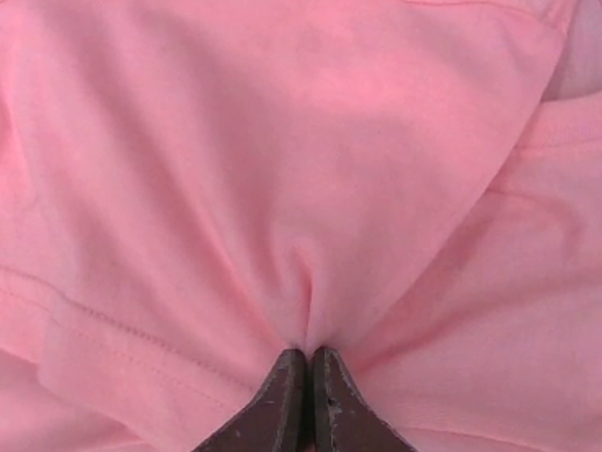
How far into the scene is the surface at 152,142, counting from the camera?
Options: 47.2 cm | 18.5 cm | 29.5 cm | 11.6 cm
18.5 cm
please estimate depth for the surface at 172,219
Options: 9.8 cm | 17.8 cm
17.8 cm
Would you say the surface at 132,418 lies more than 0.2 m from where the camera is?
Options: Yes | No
No
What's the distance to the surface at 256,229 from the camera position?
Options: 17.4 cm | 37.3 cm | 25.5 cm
17.4 cm
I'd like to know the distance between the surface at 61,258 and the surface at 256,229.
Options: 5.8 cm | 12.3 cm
5.8 cm
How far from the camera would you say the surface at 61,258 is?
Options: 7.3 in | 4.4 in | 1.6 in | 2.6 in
7.3 in
